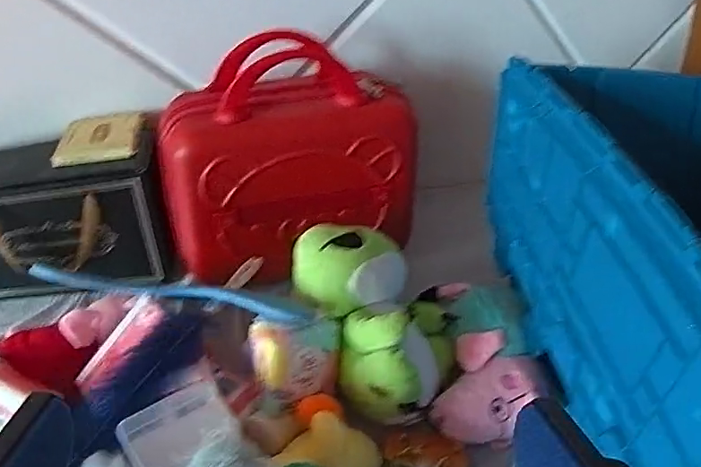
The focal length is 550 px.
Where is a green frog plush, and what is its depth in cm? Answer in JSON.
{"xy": [397, 353], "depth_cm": 46.9}
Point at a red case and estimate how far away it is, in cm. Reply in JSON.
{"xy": [257, 159], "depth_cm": 58.1}
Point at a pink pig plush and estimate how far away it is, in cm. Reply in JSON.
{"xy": [477, 410], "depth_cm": 48.5}
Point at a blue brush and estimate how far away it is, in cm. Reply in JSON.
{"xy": [272, 308], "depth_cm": 48.0}
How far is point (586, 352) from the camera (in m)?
0.406
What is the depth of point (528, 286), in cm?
51.9
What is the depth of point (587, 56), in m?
0.766
